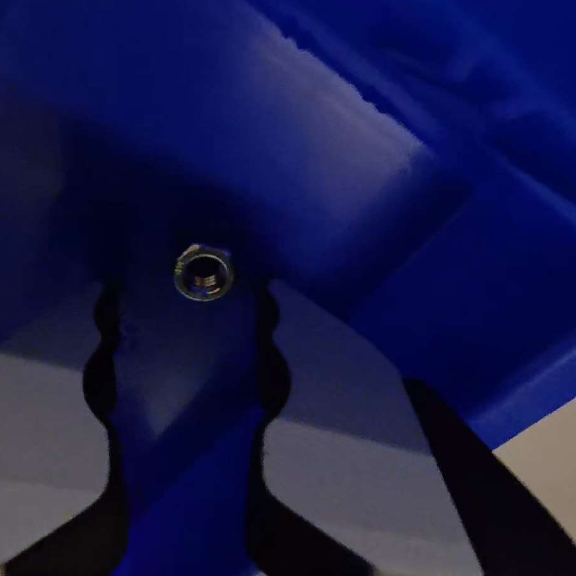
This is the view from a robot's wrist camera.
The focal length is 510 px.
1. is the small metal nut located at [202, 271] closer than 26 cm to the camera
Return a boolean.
true
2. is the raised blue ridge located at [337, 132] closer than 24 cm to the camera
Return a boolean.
true
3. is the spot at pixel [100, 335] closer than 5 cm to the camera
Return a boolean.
false
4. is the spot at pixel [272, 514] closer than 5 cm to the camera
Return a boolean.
false
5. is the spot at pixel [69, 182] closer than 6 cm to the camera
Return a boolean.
false
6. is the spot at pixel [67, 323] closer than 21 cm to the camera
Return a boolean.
true
